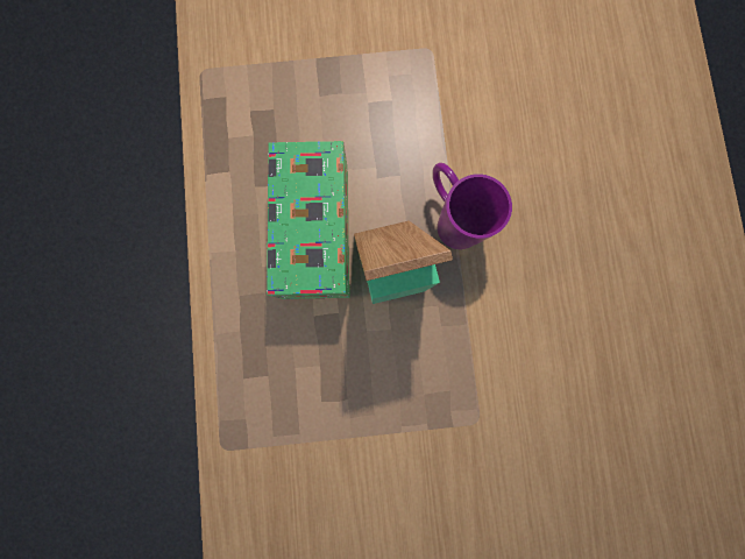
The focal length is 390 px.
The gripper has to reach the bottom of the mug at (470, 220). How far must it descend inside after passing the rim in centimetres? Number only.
9.6
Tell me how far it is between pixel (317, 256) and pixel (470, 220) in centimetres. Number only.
22.4
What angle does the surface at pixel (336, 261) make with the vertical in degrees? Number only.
90
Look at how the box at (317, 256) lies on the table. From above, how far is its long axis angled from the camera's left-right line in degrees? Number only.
89
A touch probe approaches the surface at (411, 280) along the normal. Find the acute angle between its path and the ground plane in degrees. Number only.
90
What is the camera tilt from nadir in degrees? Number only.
6
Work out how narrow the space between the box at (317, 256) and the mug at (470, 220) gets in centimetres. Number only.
11.1
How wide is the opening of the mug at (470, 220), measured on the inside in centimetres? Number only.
6.8
